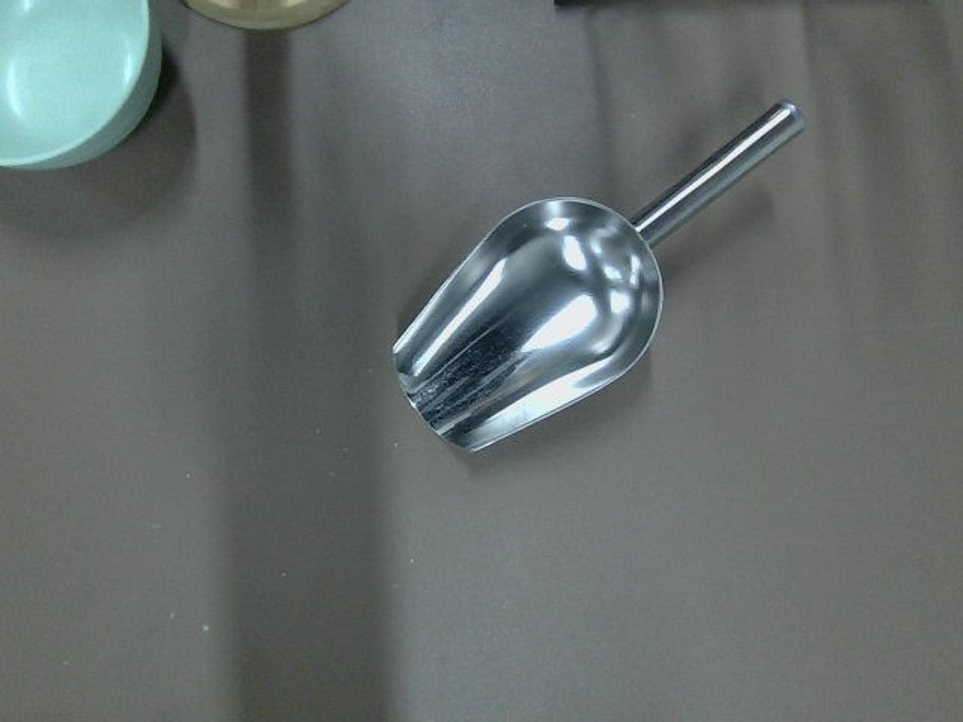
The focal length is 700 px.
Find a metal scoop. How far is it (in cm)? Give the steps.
Pixel: (527, 322)
Endpoints: (546, 200), (659, 313)
Apparent size = √((659 - 546)² + (313 - 200)²) = 160 px
Real size ≈ 7.9 cm
Depth = focal length · real size / apparent size = 700 · 7.9 / 160 = 34.6 cm
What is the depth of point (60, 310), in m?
0.39
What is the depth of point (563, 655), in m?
0.38
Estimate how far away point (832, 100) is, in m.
0.39
